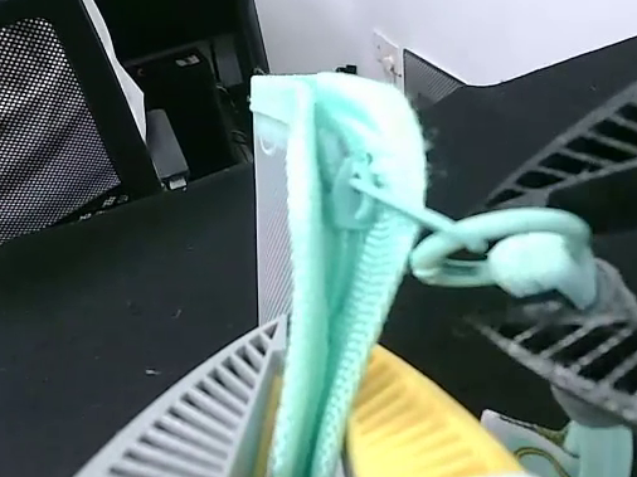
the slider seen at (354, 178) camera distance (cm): 9.6
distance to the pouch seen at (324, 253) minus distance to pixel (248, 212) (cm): -31.8
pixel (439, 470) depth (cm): 8.1
